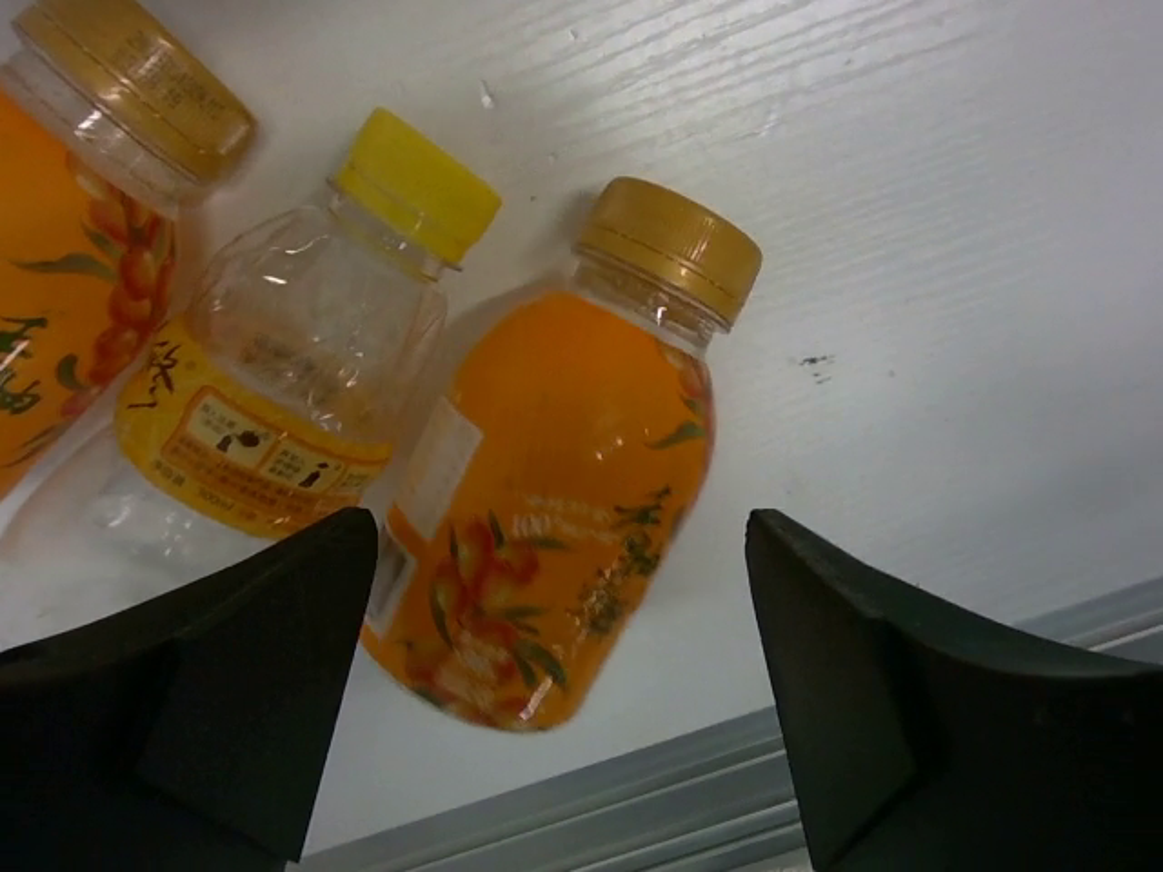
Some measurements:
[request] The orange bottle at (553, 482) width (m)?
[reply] I'd estimate 0.057 m.
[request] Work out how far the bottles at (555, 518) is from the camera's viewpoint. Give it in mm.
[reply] Its depth is about 135 mm.
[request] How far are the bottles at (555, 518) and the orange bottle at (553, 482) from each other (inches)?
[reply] Around 0.3 in, point to point.
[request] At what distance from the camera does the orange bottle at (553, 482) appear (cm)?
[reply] 13.4 cm or so.
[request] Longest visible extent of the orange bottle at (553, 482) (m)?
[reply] It comes to about 0.114 m.
